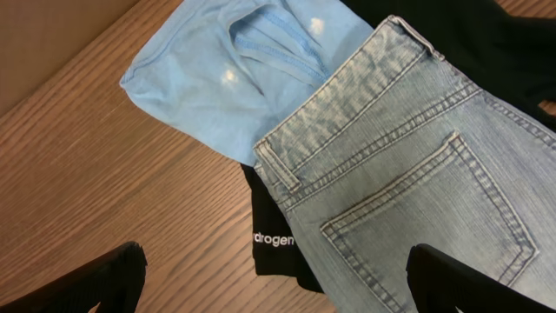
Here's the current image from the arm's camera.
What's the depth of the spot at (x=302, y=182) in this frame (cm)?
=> The depth is 24.0 cm.
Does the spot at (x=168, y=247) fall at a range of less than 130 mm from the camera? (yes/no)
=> No.
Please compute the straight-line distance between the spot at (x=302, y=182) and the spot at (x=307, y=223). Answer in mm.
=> Looks like 36 mm.
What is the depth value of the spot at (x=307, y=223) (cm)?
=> I'd say 24.3 cm.
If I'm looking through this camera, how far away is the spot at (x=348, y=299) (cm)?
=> 23.7 cm.
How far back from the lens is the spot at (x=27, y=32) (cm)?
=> Roughly 26.8 cm from the viewpoint.
